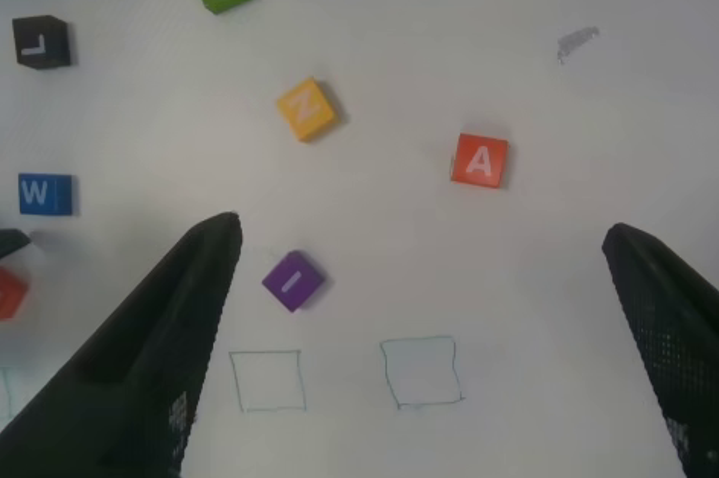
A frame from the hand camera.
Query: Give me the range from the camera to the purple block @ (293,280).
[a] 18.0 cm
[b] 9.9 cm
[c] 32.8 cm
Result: [c]
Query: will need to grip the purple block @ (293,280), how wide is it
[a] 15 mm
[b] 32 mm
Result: [b]
